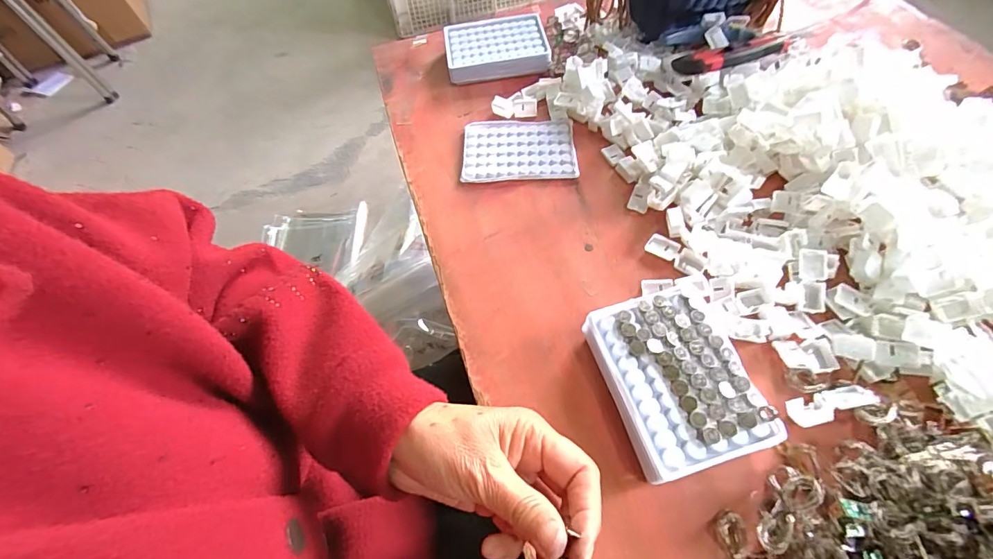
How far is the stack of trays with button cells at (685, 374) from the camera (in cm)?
33.4
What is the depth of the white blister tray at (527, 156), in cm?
49.9
